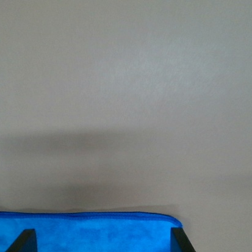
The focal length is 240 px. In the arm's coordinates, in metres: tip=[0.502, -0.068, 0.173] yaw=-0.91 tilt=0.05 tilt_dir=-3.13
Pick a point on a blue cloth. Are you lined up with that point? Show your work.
Blue cloth: pixel (87, 250)
Going straight down, the gripper lands at: (114, 169)
Gap right in the picture ≈ -0.042 m
Gap up in the picture ≈ -0.128 m
Picture right, in the arm's axes = (cos(yaw), sin(yaw)) = (cos(-0.91), sin(-0.91)) = (0.614, -0.790)
Picture up, in the arm's axes = (-sin(yaw), cos(yaw)) = (0.790, 0.614)
Move = gap right * picture right + gap up * picture up = -0.042 * (0.614, -0.790) + (-0.128) * (0.790, 0.614) = (-0.127, -0.045) m
Target = tip + move = (0.502, -0.068) + (-0.127, -0.045) = (0.375, -0.113) m
Distance to move = sqrt((-0.127)^2 + (-0.045)^2) = 0.135 m
Lined up (within 0.02 m)? 0.135 >= 0.02, so no
